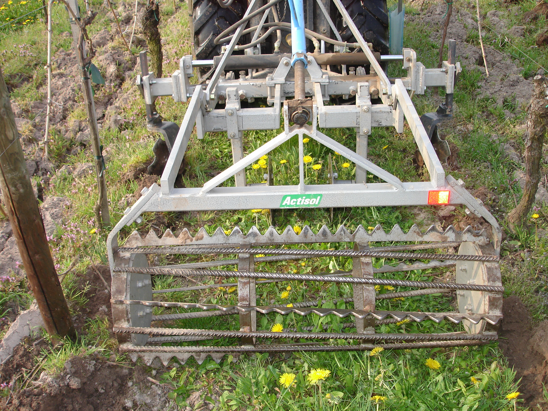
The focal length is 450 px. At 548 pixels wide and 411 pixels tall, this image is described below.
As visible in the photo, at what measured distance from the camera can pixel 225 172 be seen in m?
2.51

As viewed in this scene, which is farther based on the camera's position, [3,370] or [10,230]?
[10,230]

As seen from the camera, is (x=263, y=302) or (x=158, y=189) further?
(x=263, y=302)

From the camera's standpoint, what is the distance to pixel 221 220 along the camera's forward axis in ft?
12.4

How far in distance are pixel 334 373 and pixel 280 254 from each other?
0.76 metres

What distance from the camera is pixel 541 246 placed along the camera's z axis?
3232 mm

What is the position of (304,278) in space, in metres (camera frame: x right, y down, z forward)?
(0.17, 0.41, 2.50)

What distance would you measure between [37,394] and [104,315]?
681mm

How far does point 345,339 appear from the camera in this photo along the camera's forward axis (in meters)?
2.54

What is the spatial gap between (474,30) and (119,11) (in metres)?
5.71

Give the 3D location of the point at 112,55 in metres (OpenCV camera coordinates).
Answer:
(-2.28, -2.13, 6.32)

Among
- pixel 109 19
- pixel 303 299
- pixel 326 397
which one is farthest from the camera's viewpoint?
pixel 109 19

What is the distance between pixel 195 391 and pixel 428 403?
4.22 feet

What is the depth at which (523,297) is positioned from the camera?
2.90 meters

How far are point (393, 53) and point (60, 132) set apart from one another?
396 cm

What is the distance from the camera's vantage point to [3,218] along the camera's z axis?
3.94m

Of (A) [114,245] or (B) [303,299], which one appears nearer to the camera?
(A) [114,245]

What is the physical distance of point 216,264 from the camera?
302 centimetres

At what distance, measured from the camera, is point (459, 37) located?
6.27 meters

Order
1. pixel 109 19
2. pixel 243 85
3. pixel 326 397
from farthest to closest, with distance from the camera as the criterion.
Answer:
pixel 109 19 → pixel 243 85 → pixel 326 397

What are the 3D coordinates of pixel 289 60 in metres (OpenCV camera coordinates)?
(0.12, -1.11, 3.41)

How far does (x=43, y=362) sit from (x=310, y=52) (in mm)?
3384

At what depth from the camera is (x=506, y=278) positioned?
3.03 m
